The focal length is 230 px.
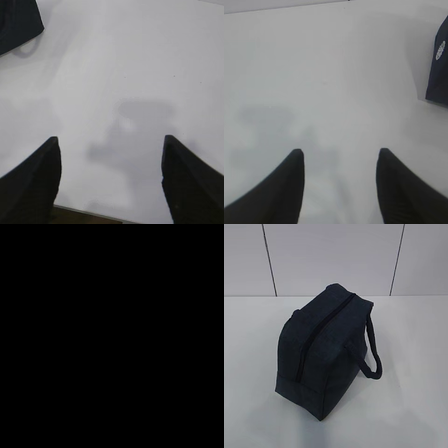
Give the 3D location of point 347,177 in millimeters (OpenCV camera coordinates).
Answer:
(18, 99, 353)

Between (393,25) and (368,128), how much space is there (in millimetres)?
303

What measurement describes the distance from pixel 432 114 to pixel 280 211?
385 millimetres

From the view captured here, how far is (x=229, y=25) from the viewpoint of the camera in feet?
1.933

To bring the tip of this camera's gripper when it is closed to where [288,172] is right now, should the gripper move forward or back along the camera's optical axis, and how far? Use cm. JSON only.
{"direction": "back", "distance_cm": 2.9}

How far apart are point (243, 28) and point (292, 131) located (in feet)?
1.121

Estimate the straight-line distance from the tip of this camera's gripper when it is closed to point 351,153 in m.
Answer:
0.258

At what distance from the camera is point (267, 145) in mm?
388

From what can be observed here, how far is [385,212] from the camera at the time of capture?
10.3 centimetres

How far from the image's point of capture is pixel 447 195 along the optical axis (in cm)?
33.5

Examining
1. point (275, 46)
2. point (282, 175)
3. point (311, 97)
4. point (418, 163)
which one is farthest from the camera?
point (275, 46)

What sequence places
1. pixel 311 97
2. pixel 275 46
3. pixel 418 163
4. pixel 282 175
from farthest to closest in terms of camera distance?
pixel 275 46
pixel 311 97
pixel 418 163
pixel 282 175

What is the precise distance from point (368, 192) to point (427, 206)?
284 mm

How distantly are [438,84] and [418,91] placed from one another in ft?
0.215

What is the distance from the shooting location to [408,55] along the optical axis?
1.638ft

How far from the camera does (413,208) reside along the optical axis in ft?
0.229

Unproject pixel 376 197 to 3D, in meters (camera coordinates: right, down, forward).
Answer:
(0.059, 0.122, 0.336)

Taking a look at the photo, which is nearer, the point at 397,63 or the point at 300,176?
the point at 300,176

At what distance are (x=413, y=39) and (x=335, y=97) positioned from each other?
0.244 metres

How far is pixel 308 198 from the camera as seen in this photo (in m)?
0.338

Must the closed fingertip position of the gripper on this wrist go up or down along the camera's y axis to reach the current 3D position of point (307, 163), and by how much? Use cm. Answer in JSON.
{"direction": "down", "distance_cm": 5.5}

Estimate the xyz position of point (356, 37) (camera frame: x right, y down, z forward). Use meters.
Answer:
(0.048, -0.176, 0.542)

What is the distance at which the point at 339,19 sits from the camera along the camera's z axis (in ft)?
1.921

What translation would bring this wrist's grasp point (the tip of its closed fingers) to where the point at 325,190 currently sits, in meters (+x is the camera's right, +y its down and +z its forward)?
(-0.018, 0.087, 0.222)

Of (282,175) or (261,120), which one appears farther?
(261,120)

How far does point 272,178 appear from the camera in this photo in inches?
3.47

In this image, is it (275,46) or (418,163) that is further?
(275,46)
